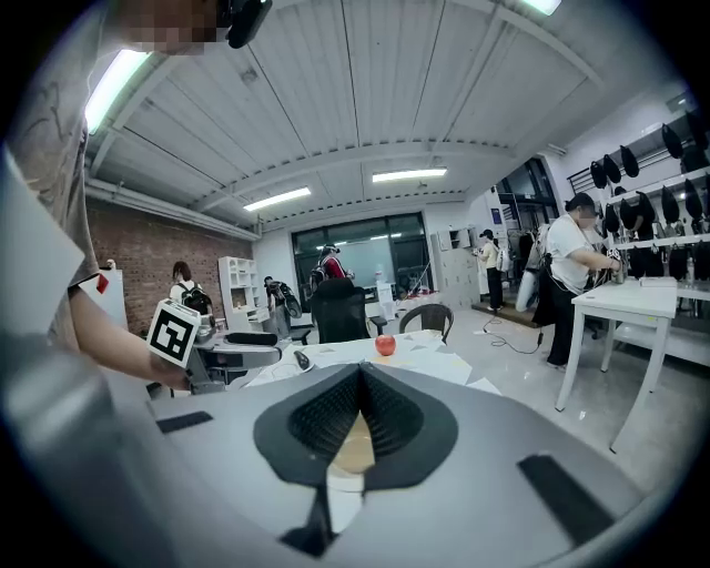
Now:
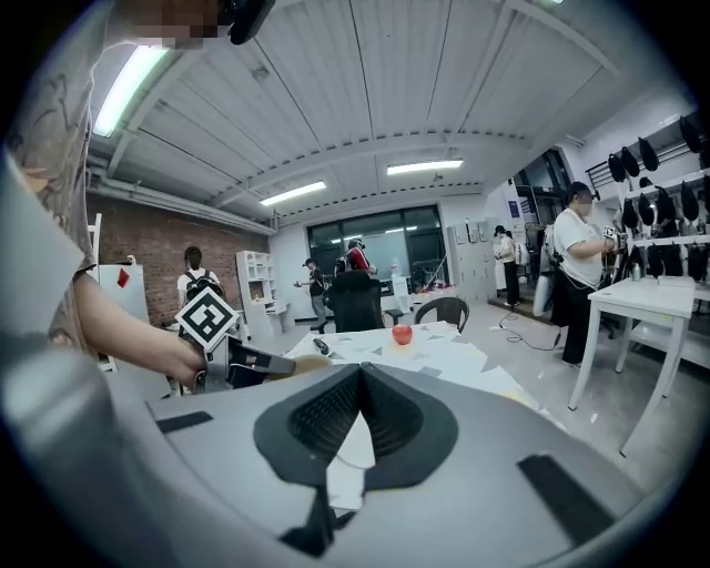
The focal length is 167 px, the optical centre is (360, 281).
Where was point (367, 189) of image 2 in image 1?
[353, 196]
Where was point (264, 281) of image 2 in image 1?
[247, 288]
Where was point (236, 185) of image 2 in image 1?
[220, 190]
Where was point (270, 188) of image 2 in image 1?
[254, 193]
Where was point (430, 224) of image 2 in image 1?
[415, 231]
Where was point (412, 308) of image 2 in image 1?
[396, 315]
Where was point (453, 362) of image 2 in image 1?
[437, 373]
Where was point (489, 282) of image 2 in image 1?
[473, 287]
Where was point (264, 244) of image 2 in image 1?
[247, 250]
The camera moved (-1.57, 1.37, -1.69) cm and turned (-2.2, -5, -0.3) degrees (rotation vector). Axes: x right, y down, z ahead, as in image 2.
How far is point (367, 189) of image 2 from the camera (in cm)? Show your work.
Match in image 1: (353, 196)
Lens distortion: too large to triangulate
Depth ≈ 344.4 cm
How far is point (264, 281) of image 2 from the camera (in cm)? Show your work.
Match in image 1: (247, 288)
Lens distortion: too large to triangulate
Depth ≈ 372.1 cm
